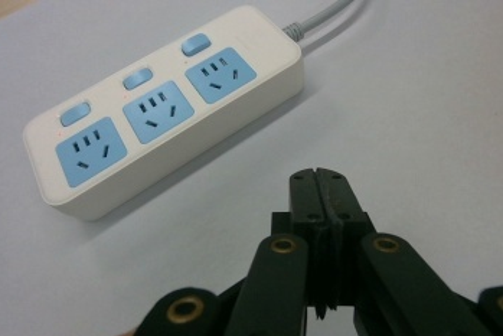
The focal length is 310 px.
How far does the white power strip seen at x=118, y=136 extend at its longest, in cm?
about 16.4 cm

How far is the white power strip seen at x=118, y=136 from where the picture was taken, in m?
about 0.174 m

